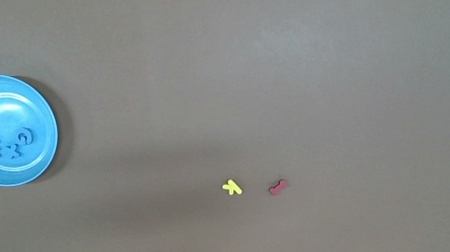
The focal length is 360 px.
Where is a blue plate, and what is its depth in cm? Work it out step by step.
Location: (0, 125)
Opposite edges: (1, 75), (1, 185)
Size in the image = 185 - 75 = 110 px
Physical size ≈ 19.6 cm
Depth = focal length * physical size / size in the image = 360 * 19.6 / 110 = 64.1 cm
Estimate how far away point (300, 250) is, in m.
0.683
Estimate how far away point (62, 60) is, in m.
0.623
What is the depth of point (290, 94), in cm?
63.2
